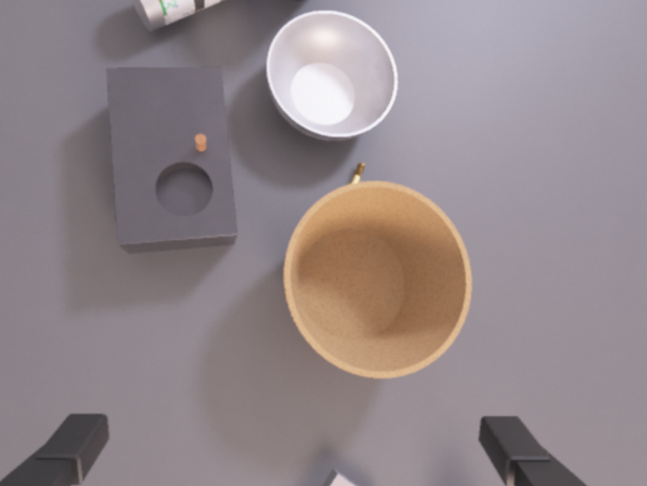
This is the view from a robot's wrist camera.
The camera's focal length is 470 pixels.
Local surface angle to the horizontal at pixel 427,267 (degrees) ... 73
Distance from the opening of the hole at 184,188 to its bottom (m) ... 0.018
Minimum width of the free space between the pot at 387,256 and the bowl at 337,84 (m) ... 0.062
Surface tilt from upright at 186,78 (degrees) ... 90
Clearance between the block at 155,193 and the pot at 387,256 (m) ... 0.045
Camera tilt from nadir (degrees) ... 16
